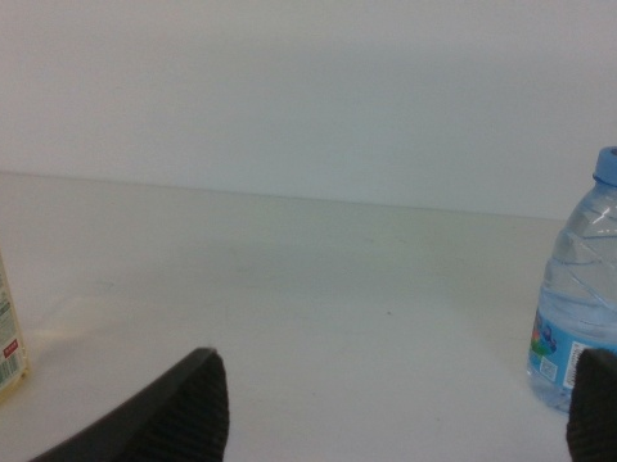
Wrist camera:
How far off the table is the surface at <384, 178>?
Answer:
30 mm
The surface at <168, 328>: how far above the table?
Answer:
0 mm
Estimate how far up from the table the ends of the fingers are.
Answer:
171 mm
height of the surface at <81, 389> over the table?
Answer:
0 mm
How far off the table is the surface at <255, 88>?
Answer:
119 mm
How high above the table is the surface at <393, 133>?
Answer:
82 mm
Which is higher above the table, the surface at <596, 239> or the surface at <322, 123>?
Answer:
The surface at <596, 239>
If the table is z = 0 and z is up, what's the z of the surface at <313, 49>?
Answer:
162 mm
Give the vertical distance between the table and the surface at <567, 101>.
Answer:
127 mm
